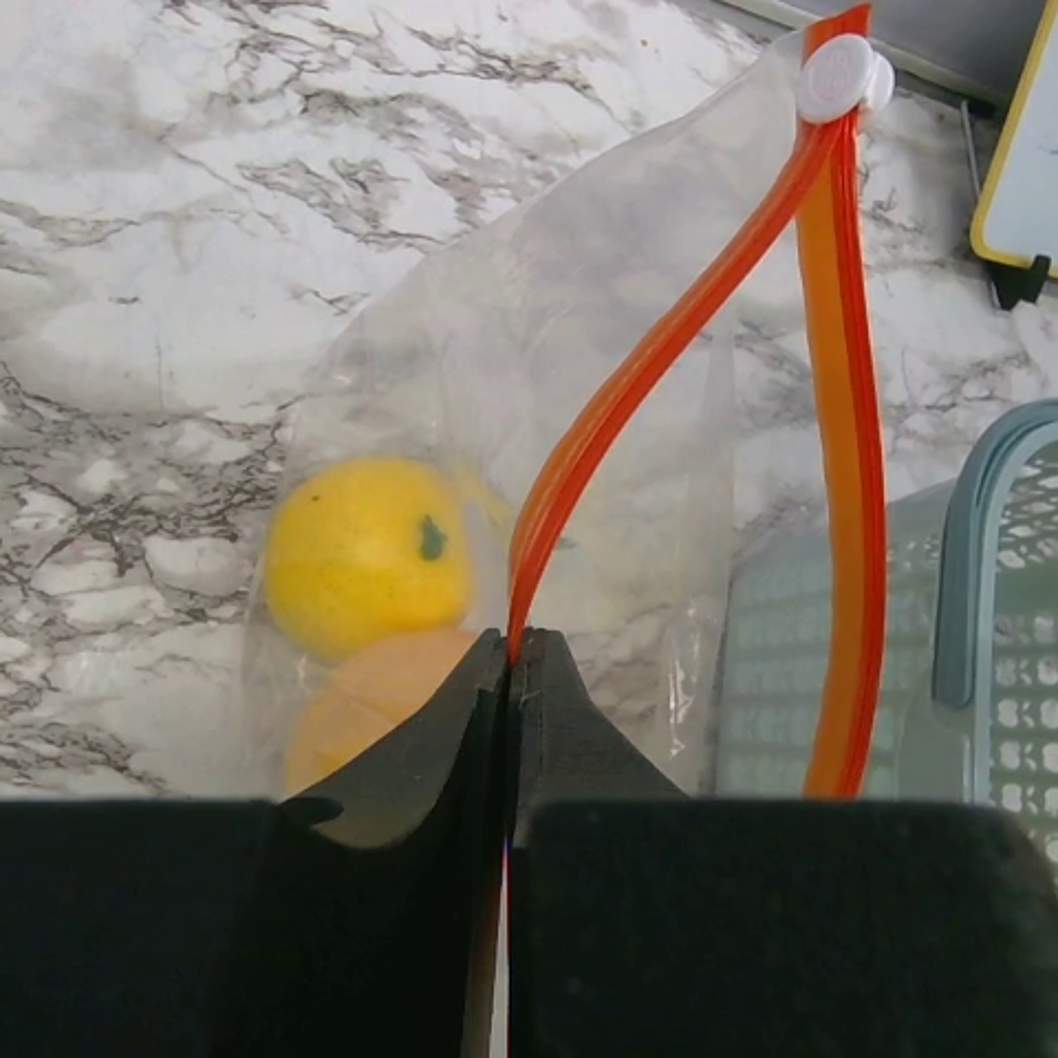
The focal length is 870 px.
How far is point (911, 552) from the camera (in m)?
0.340
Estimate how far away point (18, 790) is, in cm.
29.6
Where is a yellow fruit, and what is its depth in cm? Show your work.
Pixel: (366, 563)
Endpoints: (265, 582), (462, 525)
Apparent span = √((462 − 265)² + (582 − 525)²) = 205 px
Real span ≈ 7.2 cm
Depth = focal length × real span ÷ apparent span = 870 × 7.2 ÷ 205 = 30.6 cm
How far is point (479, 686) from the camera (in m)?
0.113
